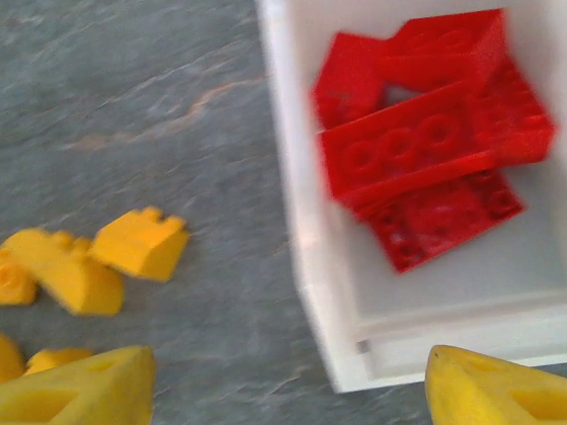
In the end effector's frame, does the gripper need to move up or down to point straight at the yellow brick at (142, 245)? down
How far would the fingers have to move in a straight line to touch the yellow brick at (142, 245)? 13.0 centimetres
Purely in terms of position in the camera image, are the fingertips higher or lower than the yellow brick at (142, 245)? lower
